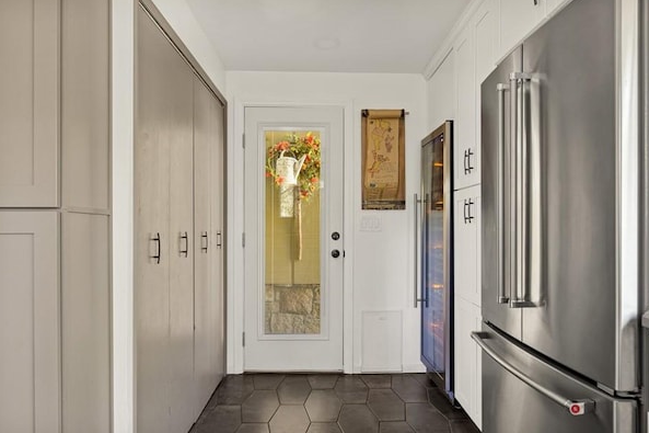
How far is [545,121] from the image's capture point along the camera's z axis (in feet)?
4.66

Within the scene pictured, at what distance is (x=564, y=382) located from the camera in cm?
133

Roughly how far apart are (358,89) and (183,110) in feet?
5.60

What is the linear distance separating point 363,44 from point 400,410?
7.90ft

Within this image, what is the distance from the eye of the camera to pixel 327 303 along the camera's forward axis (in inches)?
152

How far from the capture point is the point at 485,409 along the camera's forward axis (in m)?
1.92

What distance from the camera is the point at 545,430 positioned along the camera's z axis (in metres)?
1.44

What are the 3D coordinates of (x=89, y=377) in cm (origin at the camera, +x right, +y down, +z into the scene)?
(-79, 54, 160)

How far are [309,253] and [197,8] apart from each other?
6.49 ft

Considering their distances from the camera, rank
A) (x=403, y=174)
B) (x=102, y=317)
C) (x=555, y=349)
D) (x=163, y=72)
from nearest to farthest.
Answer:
(x=555, y=349)
(x=102, y=317)
(x=163, y=72)
(x=403, y=174)

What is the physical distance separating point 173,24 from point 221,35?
726 mm

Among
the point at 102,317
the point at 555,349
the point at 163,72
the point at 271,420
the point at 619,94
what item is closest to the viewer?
the point at 619,94

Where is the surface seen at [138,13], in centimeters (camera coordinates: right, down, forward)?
(-75, -82, 194)

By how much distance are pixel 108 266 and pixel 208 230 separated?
1.42 metres

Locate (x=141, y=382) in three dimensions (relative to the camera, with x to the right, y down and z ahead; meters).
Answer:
(-0.75, 0.68, 1.96)

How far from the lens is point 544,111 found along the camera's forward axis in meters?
1.43

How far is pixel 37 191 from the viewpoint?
138 centimetres

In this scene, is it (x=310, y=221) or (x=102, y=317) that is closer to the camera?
(x=102, y=317)

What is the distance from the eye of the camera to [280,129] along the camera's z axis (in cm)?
385

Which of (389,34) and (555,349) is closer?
(555,349)

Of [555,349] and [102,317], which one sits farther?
[102,317]

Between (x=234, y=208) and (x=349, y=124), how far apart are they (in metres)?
1.14

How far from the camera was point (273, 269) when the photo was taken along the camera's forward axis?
3.85 m
